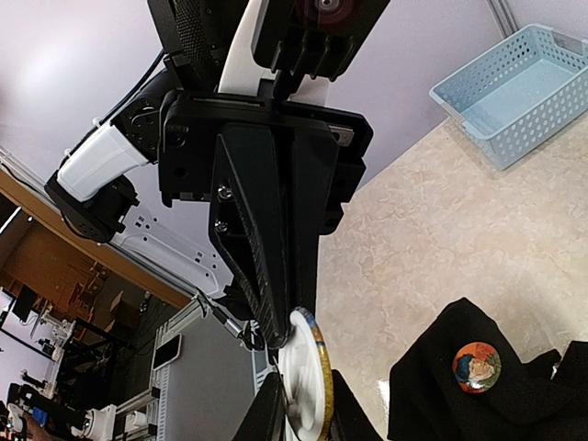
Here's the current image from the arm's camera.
<question>Camera-to-spot at pixel [56, 295] range? Roughly is fine. Tell me briefly.</question>
<answer>Estimated at 3645 millimeters.</answer>
<question>Does the spot at pixel [300, 302] fall at a range of less than 46 millimeters from the camera?</question>
<answer>No.</answer>
<question>What's the depth of the spot at pixel [444, 34] in this frame? Roughly is fine. Answer in a sentence.</question>
<answer>The spot at pixel [444, 34] sits about 513 millimeters away.</answer>
<question>i need the depth for the spot at pixel [178, 253]
Roughly is fine. Tell me briefly.</question>
<answer>Close to 438 millimeters.</answer>
